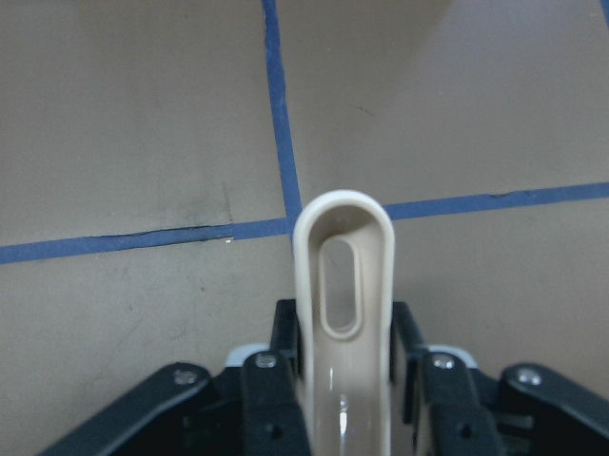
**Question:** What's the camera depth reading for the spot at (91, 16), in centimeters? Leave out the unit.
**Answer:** 27.8

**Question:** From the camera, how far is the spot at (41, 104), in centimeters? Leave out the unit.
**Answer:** 26.2

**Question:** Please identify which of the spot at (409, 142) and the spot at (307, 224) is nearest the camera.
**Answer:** spot at (307, 224)

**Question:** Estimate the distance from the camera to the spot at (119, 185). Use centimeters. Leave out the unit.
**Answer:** 25.3

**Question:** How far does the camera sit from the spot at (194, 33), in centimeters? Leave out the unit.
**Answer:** 28.0

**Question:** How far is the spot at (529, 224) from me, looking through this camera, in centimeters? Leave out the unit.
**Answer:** 26.6

